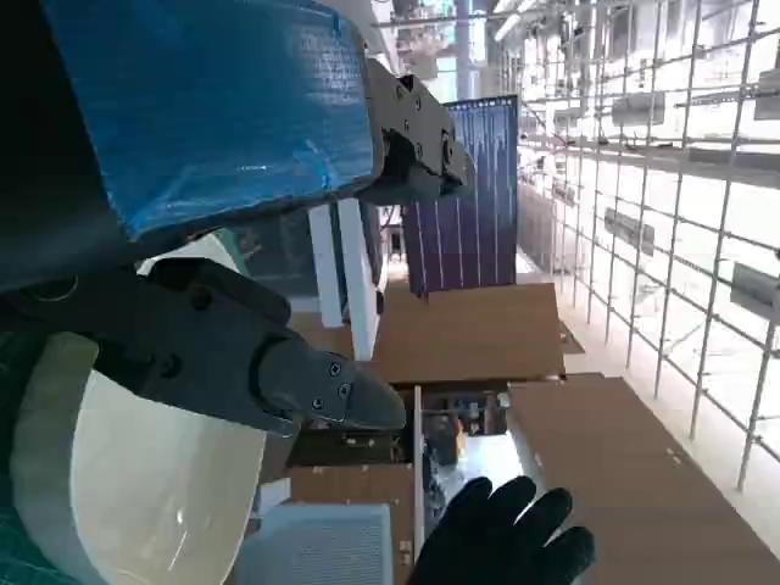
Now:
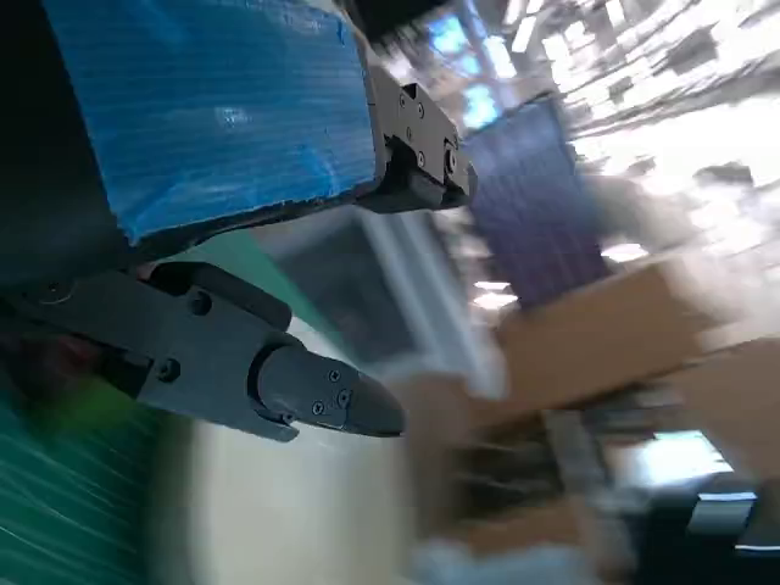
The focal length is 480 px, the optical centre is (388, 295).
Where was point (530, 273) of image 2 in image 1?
[443, 259]
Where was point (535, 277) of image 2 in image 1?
[448, 264]
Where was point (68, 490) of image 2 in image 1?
out of view
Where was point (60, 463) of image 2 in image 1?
out of view
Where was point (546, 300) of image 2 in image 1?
[451, 288]
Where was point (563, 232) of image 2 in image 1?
[486, 231]
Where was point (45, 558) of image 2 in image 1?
out of view
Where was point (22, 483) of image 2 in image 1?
out of view
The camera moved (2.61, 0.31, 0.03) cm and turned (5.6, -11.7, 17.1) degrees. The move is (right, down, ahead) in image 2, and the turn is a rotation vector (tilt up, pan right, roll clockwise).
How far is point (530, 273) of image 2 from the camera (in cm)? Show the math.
Same point in image 1: (443, 259)
Lens distortion: small
With the camera's turn undone = (443, 259) rotated by (-5.6, 11.7, -17.1) degrees = (538, 275)
Shift in x = 538 - 530 = 8 px, too small to triangulate
Depth by eye ~ 154.5 cm
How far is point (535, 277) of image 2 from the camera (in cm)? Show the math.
Same point in image 1: (448, 264)
Lens distortion: small
With the camera's turn undone = (448, 264) rotated by (-5.6, 11.7, -17.1) degrees = (544, 278)
Shift in x = 544 - 535 = 9 px, too small to triangulate
Depth by eye ~ 154.5 cm
